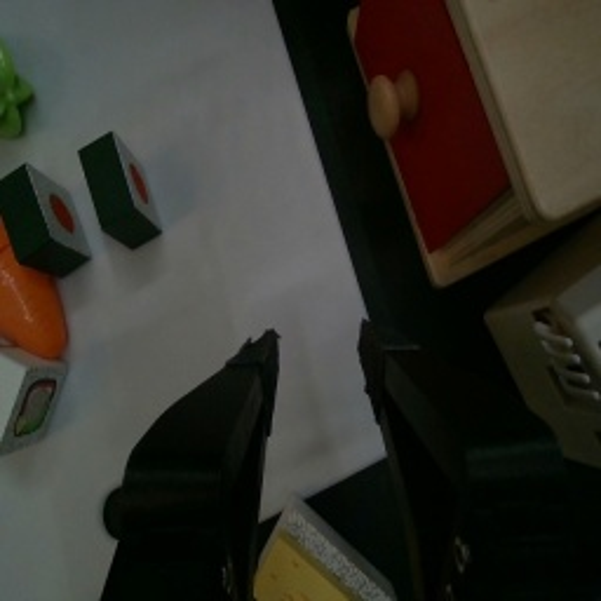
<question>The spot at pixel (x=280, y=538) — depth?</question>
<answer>224 millimeters</answer>
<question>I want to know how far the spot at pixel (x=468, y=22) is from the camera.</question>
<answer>140 millimeters</answer>
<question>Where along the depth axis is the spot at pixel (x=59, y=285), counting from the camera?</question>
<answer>246 millimeters</answer>
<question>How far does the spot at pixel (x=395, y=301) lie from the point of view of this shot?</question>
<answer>256 millimeters</answer>
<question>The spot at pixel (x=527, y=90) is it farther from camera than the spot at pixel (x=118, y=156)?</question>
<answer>no</answer>
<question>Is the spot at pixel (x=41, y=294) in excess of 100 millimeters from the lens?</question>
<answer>yes</answer>
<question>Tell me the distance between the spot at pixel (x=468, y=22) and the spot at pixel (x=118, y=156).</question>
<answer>183 millimeters</answer>
